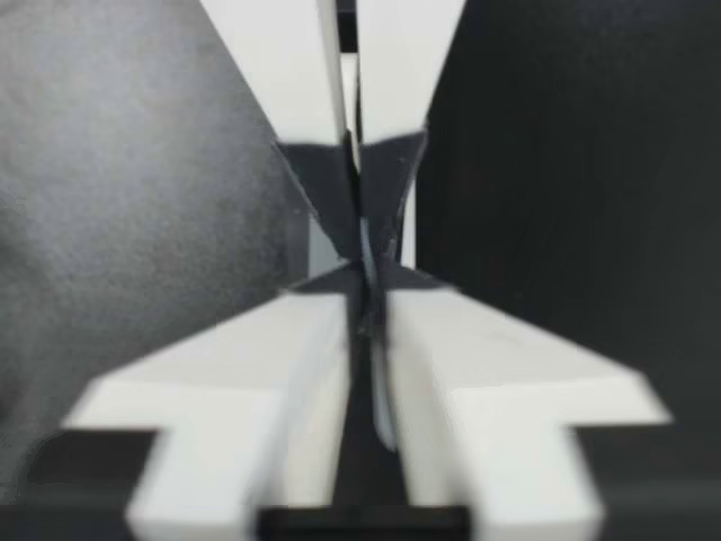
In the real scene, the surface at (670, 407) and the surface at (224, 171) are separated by 24.9 cm, point to point.
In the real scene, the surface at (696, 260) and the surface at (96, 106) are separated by 29.9 cm, point to point.
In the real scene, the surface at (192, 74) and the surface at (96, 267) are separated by 11.1 cm, point to point.
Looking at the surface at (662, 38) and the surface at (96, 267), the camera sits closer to the surface at (662, 38).
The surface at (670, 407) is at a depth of 35.3 cm.
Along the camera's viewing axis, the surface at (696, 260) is 33.7 cm out.
